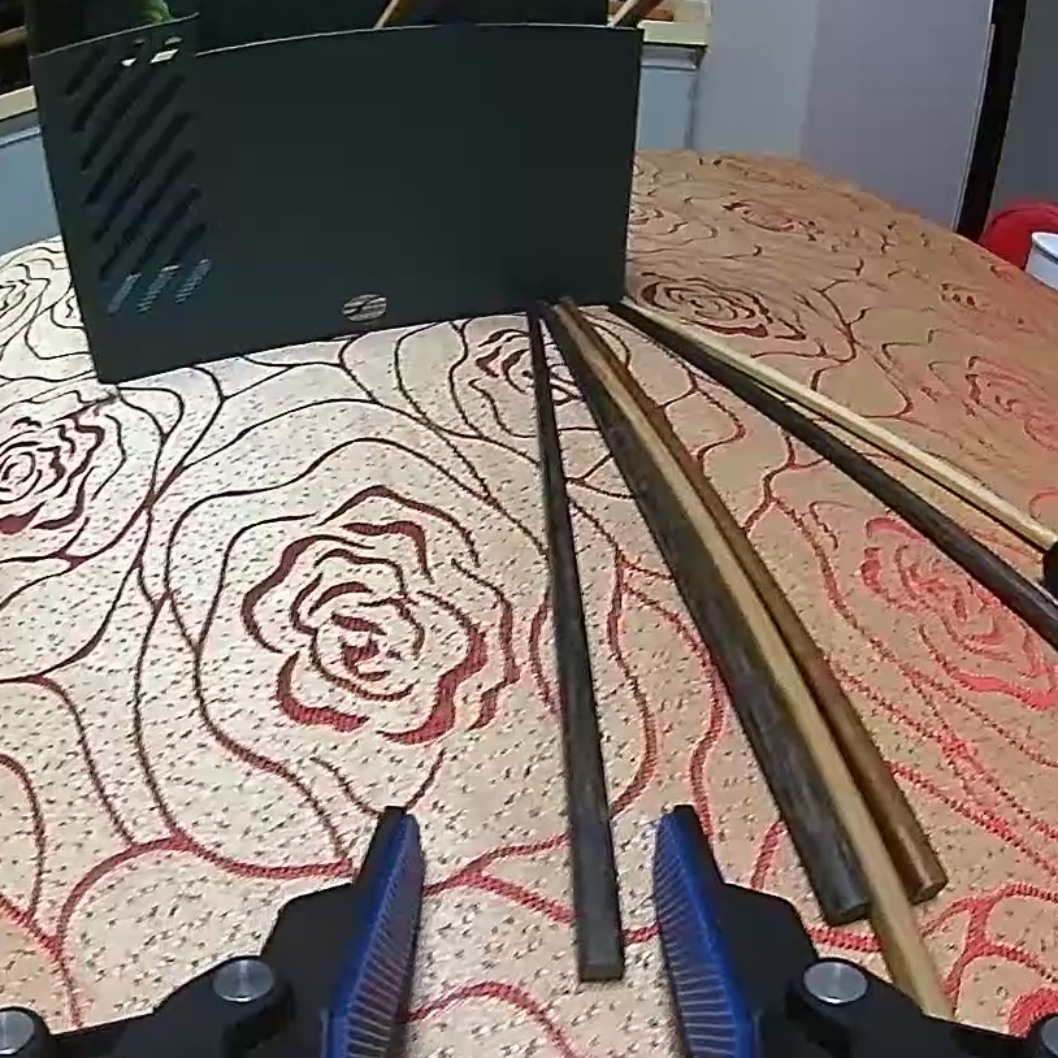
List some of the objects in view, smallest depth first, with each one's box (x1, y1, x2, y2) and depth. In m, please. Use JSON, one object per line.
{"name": "brown wooden chopstick", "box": [638, 393, 948, 906], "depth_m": 0.123}
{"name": "brown wooden chopstick", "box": [528, 311, 625, 983], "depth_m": 0.125}
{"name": "brown wooden chopstick", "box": [547, 304, 951, 1016], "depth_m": 0.127}
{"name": "black chopstick", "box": [539, 308, 872, 925], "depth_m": 0.128}

